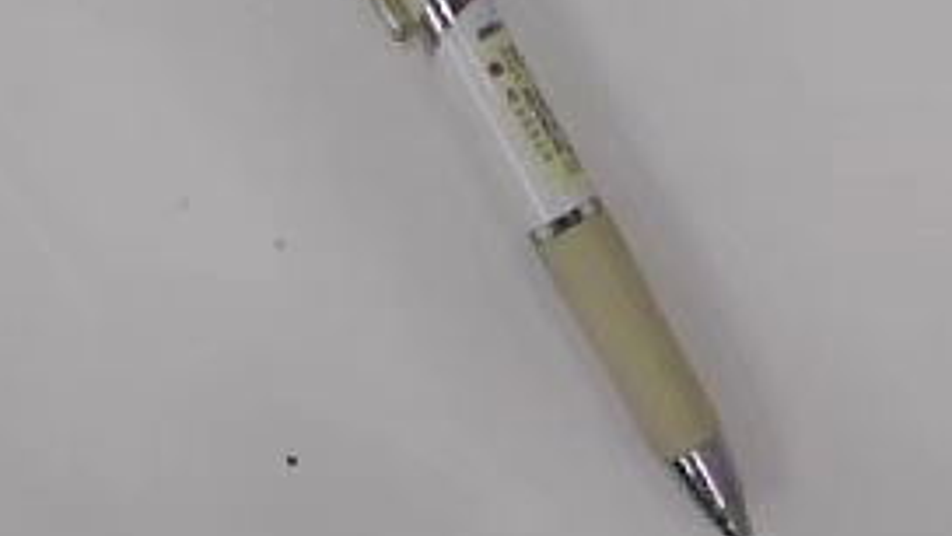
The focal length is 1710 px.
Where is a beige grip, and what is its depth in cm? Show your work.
Pixel: (589, 264)
Endpoints: (571, 228), (692, 446)
Apparent size = √((692 - 571)² + (446 - 228)²) = 249 px
Physical size ≈ 3.6 cm
Distance = focal length × physical size / apparent size = 1710 × 3.6 / 249 = 24.7 cm
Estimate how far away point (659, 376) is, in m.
0.249
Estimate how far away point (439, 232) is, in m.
0.258
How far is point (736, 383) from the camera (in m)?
0.259
